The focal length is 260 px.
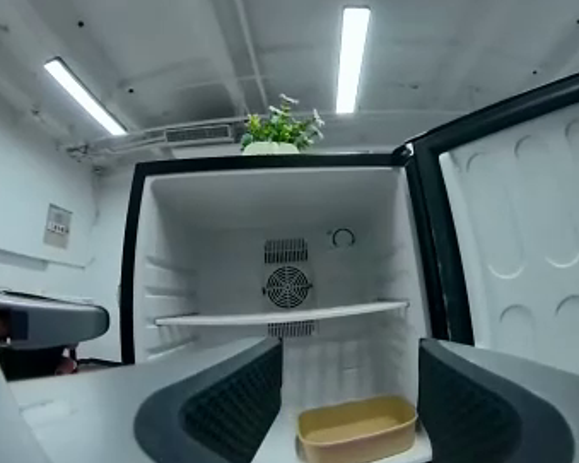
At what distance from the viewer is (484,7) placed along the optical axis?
176.9cm

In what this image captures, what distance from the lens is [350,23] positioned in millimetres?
1523

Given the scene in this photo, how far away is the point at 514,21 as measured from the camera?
1784 millimetres

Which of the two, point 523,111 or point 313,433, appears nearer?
point 523,111

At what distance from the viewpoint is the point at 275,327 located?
0.502 meters

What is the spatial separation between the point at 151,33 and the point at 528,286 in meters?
3.371

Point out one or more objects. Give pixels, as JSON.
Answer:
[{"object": "container", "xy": [356, 433]}]

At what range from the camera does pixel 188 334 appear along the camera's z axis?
44.6 cm

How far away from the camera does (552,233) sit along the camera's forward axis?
0.177 m

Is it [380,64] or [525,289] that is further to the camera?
[380,64]

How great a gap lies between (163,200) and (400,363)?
45.1 centimetres

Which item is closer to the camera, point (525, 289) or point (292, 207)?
point (525, 289)

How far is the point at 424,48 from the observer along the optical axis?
2.512m

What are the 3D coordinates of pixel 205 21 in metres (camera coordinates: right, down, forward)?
(-0.898, -1.980, 2.080)

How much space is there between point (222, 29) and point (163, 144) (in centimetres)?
182.2

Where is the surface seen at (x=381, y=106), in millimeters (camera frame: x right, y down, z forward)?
(1406, -1999, 3651)

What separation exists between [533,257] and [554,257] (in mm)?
22

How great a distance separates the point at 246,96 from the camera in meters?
3.252
